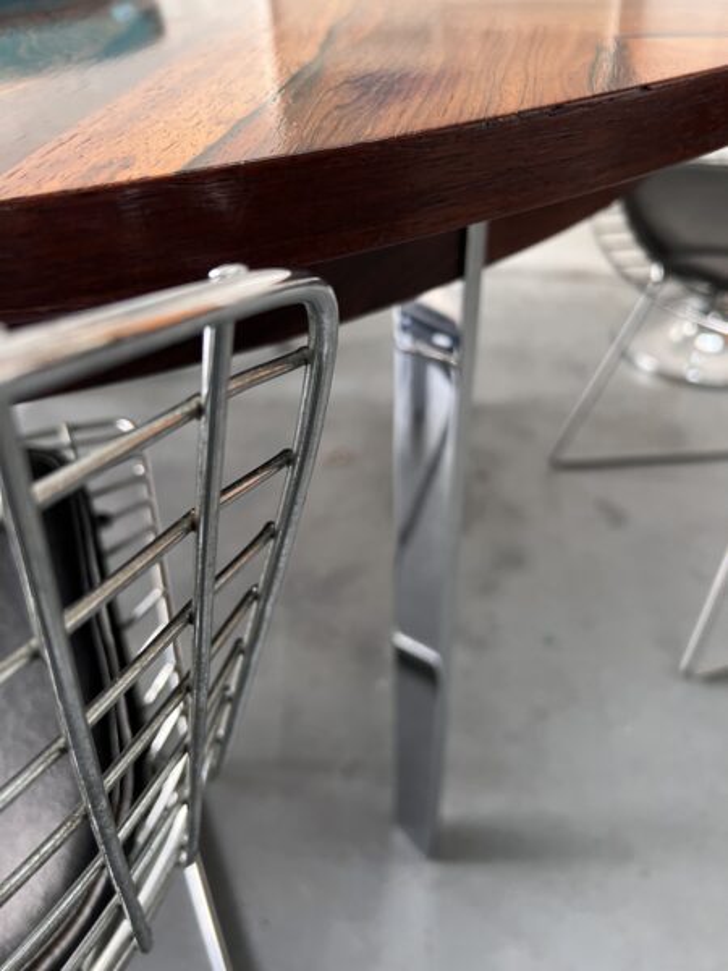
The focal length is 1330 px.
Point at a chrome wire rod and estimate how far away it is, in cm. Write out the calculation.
Position in the image: (206, 554)
Edges: (191, 860), (230, 321)
Apparent span = √((230 − 191)² + (860 − 321)²) = 540 px
True span ≈ 31.0 cm
Distance = focal length × true span ÷ apparent span = 1330 × 31.0 ÷ 540 = 76.4 cm
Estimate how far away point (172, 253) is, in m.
0.854
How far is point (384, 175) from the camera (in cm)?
88.8
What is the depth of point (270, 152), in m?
0.858
